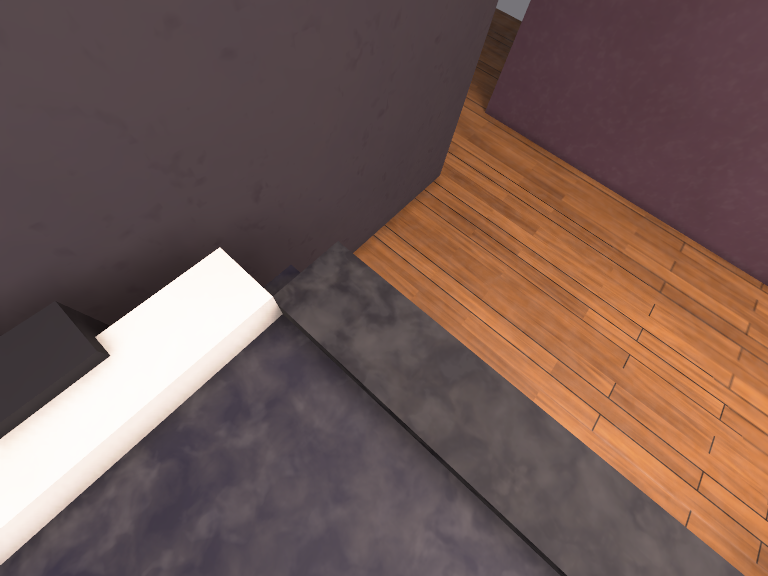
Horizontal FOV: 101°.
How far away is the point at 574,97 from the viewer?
4.584 feet

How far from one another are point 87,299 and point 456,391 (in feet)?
1.929

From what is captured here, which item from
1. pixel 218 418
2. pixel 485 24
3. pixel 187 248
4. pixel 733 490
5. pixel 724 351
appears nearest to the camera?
pixel 218 418

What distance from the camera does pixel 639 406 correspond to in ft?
3.651

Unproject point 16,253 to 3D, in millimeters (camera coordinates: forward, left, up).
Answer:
(394, 459, 43)

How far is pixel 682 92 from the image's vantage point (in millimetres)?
1163

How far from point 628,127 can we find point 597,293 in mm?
724

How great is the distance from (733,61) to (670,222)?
0.649 m

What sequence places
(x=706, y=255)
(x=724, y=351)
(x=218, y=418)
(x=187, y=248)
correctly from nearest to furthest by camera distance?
(x=218, y=418)
(x=187, y=248)
(x=724, y=351)
(x=706, y=255)

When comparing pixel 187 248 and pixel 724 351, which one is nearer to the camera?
pixel 187 248

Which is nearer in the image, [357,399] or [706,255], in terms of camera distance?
[357,399]

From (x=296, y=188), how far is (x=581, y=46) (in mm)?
1348

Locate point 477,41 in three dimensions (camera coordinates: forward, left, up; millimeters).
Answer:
(948, -281, 741)

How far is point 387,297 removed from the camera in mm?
416

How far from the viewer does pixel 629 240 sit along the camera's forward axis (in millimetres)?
1429

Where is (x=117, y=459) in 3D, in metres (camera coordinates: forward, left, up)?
(0.345, 0.292, -0.188)

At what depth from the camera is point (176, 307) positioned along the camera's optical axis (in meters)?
0.365

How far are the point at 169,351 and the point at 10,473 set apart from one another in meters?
0.156

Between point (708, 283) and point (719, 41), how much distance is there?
909mm

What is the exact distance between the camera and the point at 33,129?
33.5 centimetres

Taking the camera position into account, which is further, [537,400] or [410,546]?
[537,400]

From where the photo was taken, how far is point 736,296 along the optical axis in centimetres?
135.1

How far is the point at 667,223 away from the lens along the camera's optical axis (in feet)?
4.878
